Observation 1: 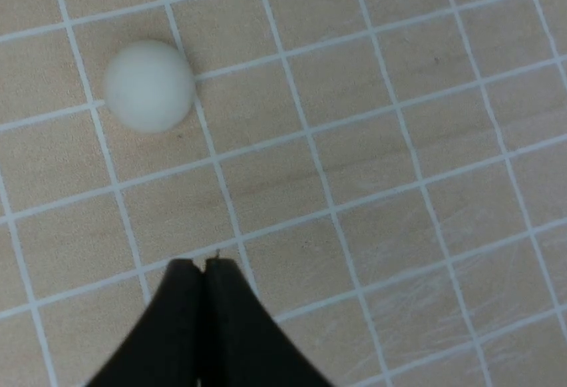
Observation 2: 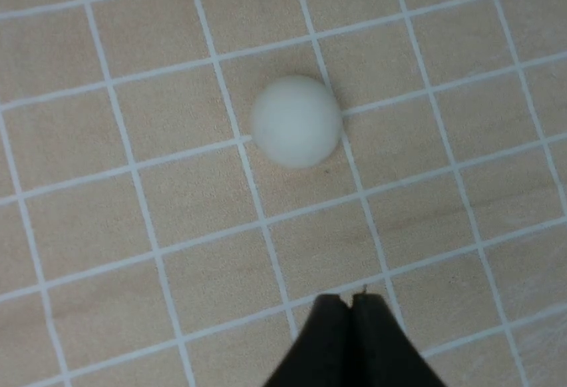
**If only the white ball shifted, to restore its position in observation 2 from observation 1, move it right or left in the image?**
Right

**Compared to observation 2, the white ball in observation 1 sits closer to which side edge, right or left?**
Left

